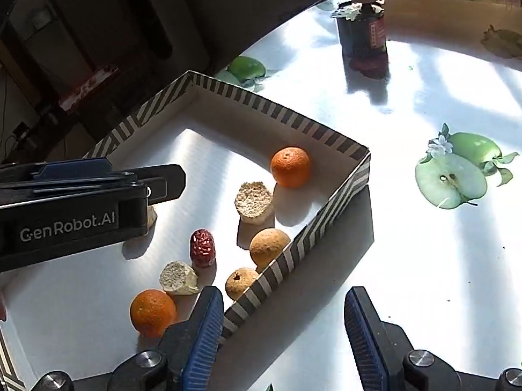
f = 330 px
Of the dull tan round fruit at (271,241) and the dark bottle at (357,16), which one is farther from the camera? Comparing the dark bottle at (357,16) with the dull tan round fruit at (271,241), the object at greater depth is the dark bottle.
What's the minimum gripper opening that fits around the beige chunk at (253,202)? Use cm. Side to side, the width of the beige chunk at (253,202) is about 2.8 cm.
For this photo, is the beige chunk at (253,202) or the orange at (152,309) closer to the camera? Between the beige chunk at (253,202) and the orange at (152,309), the lens is nearest to the orange.
